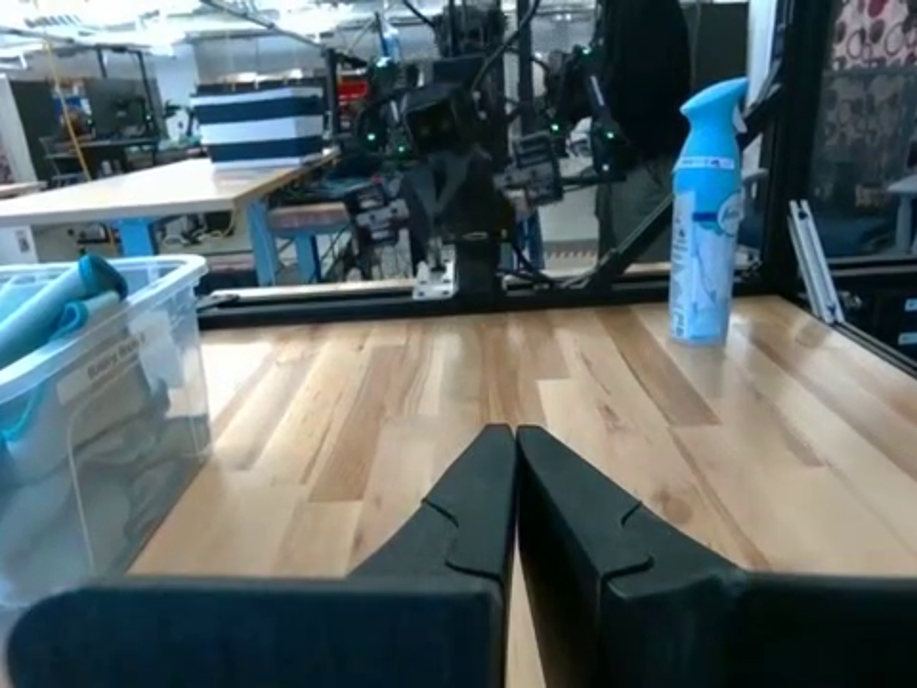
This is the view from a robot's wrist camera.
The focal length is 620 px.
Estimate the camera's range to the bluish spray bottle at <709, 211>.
56.7 centimeters

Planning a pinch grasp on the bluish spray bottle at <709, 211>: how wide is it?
6.0 centimeters

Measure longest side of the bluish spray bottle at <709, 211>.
23.8 centimeters

